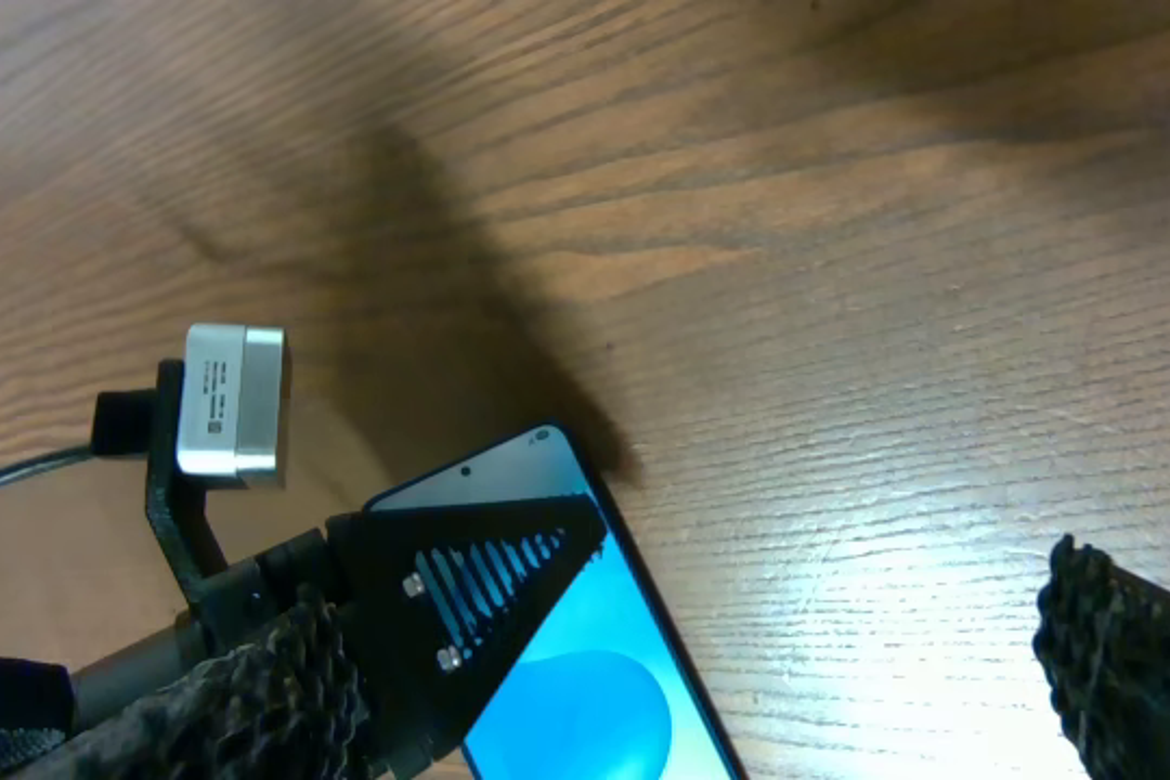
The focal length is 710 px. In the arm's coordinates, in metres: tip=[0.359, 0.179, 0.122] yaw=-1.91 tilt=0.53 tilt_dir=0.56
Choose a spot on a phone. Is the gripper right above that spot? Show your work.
Phone: at (596, 713)
Spot straight below the gripper: (851, 461)
Offset right in the picture ≈ -0.083 m
Offset up in the picture ≈ -0.097 m
Picture right, in the arm's axes = (cos(yaw), sin(yaw)) = (cos(-1.91), sin(-1.91)) = (-0.333, -0.943)
Picture up, in the arm's axes = (-sin(yaw), cos(yaw)) = (0.943, -0.333)
Move = offset right · picture right + offset up · picture up = -0.083 · (-0.333, -0.943) + (-0.097) · (0.943, -0.333) = (-0.064, 0.111) m
Goal = tip + move = (0.359, 0.179) + (-0.064, 0.111) = (0.295, 0.290) m
Length of the move = √((-0.064)² + 0.111²) = 0.128 m
Lined up (within 0.02 m)? 0.128 ≥ 0.02, so no
